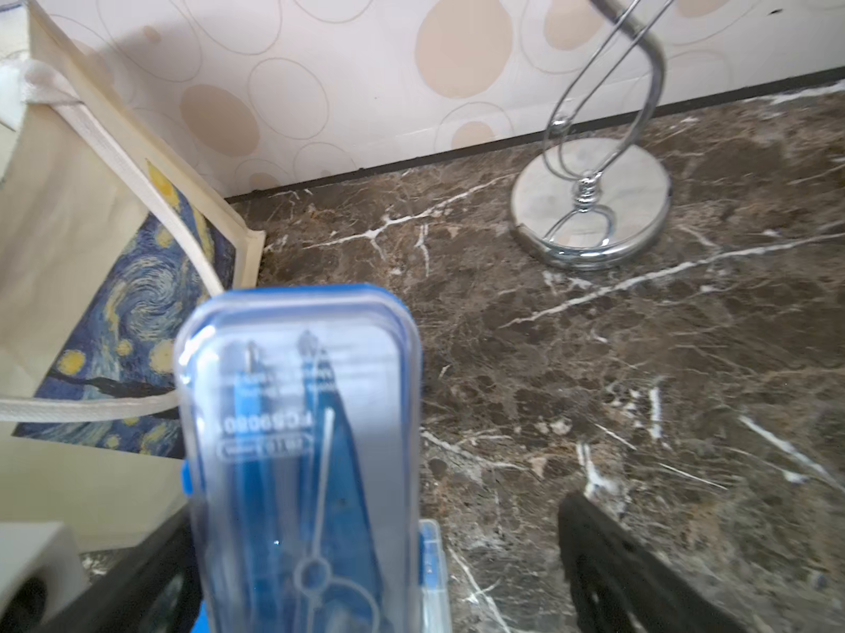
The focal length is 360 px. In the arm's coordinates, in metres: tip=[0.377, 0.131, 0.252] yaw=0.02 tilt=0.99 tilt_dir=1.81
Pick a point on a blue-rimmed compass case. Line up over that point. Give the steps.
Blue-rimmed compass case: at (298, 363)
Going straight down, the gripper lands at: (476, 518)
Error right in the picture ≈ -0.003 m
Error up in the picture ≈ 0.024 m
Picture right, in the arm's axes = (cos(yaw), sin(yaw)) = (cos(0.02), sin(0.02)) = (1.000, 0.020)
Picture up, in the arm's axes = (-sin(yaw), cos(yaw)) = (-0.020, 1.000)
Move = error right · picture right + error up · picture up = -0.003 · (1.000, 0.020) + 0.024 · (-0.020, 1.000) = (-0.003, 0.024) m
Goal = tip + move = (0.377, 0.131) + (-0.003, 0.024) = (0.374, 0.155) m
Length of the move = √((-0.003)² + 0.024²) = 0.024 m
Lined up before moving (within 0.02 m)? 0.024 ≥ 0.02, so no
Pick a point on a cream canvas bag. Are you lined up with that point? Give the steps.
Cream canvas bag: at (17, 154)
Going straight down, the gripper lands at: (476, 518)
Error right in the picture ≈ -0.201 m
Error up in the picture ≈ 0.163 m
Picture right, in the arm's axes = (cos(yaw), sin(yaw)) = (cos(0.02), sin(0.02)) = (1.000, 0.020)
Picture up, in the arm's axes = (-sin(yaw), cos(yaw)) = (-0.020, 1.000)
Move = error right · picture right + error up · picture up = -0.201 · (1.000, 0.020) + 0.163 · (-0.020, 1.000) = (-0.204, 0.159) m
Goal = tip + move = (0.377, 0.131) + (-0.204, 0.159) = (0.173, 0.290) m
Length of the move = √((-0.204)² + 0.159²) = 0.259 m
Lined up (within 0.02 m)? 0.259 ≥ 0.02, so no
